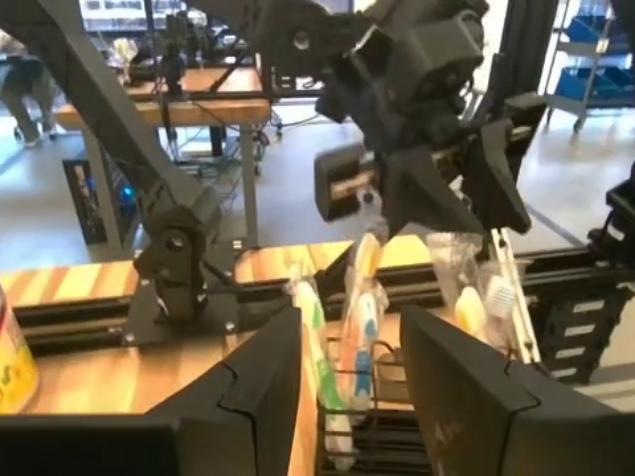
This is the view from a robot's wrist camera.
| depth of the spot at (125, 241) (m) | 1.998 |
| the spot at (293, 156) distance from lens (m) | 3.713 |
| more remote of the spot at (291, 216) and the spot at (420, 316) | spot at (291, 216) |
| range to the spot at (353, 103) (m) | 0.345 |
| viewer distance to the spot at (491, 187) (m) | 0.296 |
